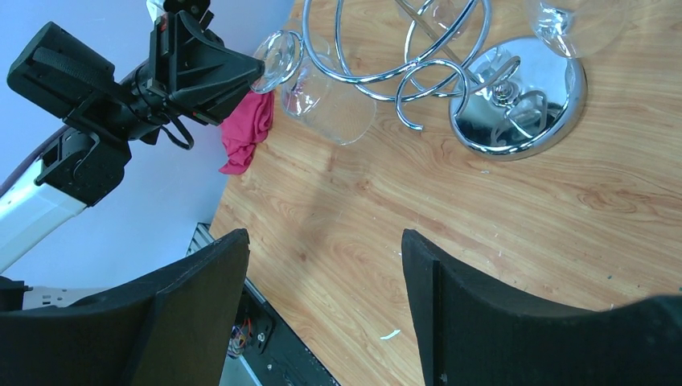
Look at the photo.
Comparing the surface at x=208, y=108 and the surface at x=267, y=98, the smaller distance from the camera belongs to the surface at x=208, y=108.
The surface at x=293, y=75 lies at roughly 29.9 centimetres from the camera.
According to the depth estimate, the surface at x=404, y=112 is 51.1 centimetres from the camera.
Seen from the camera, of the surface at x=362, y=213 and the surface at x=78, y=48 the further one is the surface at x=362, y=213.
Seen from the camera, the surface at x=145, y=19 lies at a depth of 67.2 centimetres.
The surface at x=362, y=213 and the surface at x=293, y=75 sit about 27.6 centimetres from each other.
